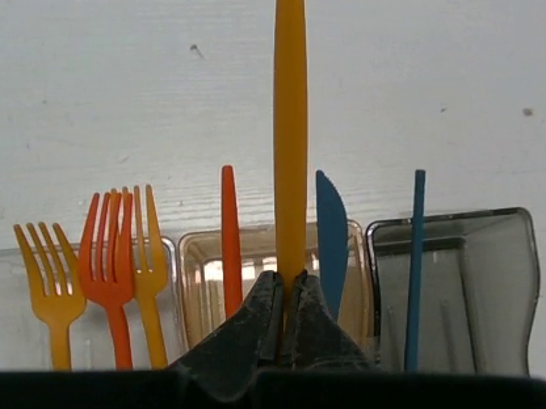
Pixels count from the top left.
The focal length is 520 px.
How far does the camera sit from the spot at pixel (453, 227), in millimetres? Depth: 251 millimetres.
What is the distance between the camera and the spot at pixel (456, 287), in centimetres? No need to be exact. 29 centimetres from the camera.
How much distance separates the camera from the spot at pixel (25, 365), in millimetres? The spot at pixel (25, 365) sits about 225 millimetres away.
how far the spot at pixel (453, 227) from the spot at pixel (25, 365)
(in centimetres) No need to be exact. About 21 centimetres apart.
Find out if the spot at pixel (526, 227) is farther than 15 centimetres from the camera Yes.
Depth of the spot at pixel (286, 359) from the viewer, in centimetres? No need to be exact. The depth is 8 centimetres.
